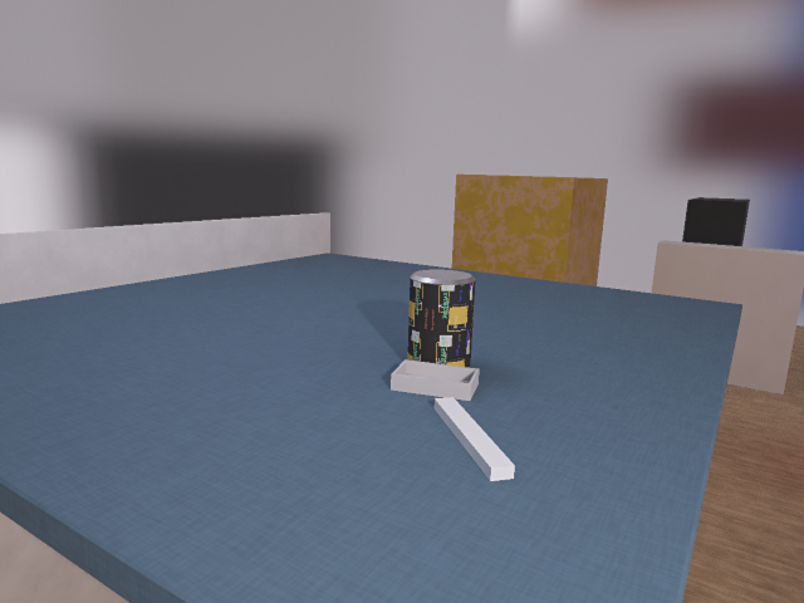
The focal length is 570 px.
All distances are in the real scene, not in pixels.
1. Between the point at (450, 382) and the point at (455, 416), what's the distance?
about 6.8 cm
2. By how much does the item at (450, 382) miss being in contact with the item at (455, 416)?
about 2.2 cm
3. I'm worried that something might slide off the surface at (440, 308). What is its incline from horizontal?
about 90 degrees
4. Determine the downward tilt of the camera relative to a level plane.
about 13 degrees
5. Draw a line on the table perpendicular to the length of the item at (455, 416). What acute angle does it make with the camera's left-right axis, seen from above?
about 15 degrees
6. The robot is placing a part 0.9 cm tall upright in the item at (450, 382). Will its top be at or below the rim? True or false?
true
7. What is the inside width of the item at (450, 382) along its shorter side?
about 4.5 cm
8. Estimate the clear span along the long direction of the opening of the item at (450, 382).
about 7.8 cm
